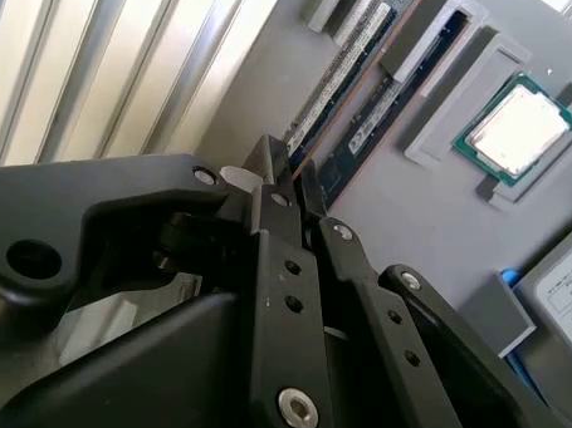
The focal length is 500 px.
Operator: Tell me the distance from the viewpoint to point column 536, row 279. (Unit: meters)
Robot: 0.244 m
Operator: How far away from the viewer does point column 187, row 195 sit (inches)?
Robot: 4.1 in
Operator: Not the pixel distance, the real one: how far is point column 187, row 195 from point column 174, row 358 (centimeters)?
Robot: 4.2 cm
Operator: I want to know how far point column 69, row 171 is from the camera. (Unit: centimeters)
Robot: 8.7 cm
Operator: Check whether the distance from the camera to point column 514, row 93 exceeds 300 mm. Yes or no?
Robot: No
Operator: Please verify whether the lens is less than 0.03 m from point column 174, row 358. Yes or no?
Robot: No
